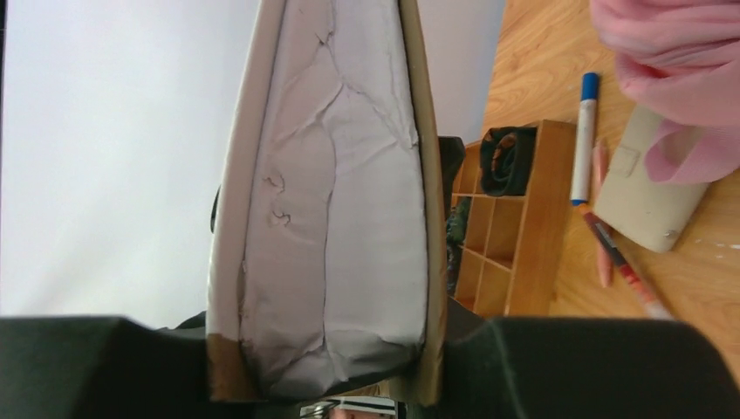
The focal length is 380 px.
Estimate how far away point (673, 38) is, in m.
0.211
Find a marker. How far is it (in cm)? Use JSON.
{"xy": [589, 87], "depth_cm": 39.2}
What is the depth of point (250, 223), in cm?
6.7
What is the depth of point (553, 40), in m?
0.505
